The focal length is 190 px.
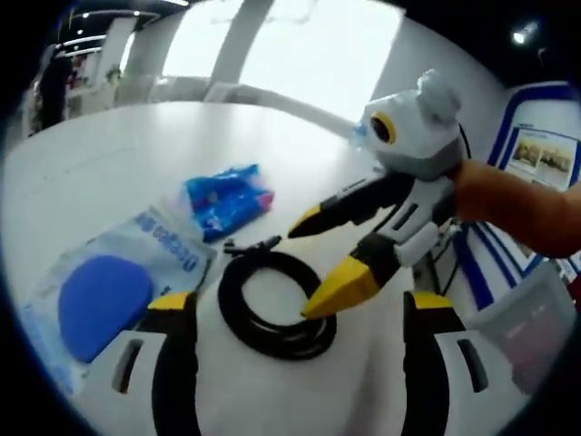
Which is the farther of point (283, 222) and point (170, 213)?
point (283, 222)

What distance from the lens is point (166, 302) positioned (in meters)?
0.074

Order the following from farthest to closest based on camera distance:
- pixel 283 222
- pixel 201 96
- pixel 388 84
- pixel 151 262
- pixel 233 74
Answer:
pixel 233 74
pixel 201 96
pixel 388 84
pixel 283 222
pixel 151 262

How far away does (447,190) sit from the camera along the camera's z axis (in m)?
0.103

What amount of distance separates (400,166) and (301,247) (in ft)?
0.490

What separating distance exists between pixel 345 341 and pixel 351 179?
0.486 m

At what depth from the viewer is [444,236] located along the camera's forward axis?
1.316m

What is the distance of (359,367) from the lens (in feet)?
0.408

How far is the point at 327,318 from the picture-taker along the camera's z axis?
15.6cm

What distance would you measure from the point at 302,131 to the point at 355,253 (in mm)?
1027

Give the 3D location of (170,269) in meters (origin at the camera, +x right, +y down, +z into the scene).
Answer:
(-0.108, 0.047, 0.131)

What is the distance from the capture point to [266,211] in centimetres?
27.1

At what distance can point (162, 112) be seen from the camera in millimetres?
546

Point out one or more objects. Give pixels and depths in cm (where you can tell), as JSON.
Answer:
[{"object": "poster board", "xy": [546, 149]}, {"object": "orange sleeve", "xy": [512, 207]}, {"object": "translucent bin", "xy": [536, 318]}, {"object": "blue wrapped packet", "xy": [227, 197], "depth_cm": 23.7}, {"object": "white table", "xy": [109, 163]}, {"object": "coiled black cable", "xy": [272, 306]}]

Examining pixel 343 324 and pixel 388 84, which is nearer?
pixel 343 324

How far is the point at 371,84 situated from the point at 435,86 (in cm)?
222.9

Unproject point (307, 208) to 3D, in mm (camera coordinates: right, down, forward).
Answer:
(14, -8, 319)

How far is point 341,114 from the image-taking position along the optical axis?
1981mm
